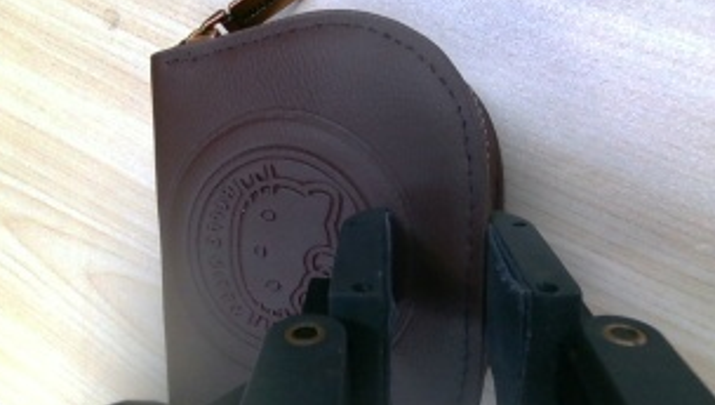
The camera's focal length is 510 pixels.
Input: how much behind the point at (x=238, y=243) is the point at (x=45, y=196)
Use inches. Format: JSON
Output: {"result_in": 2.3}
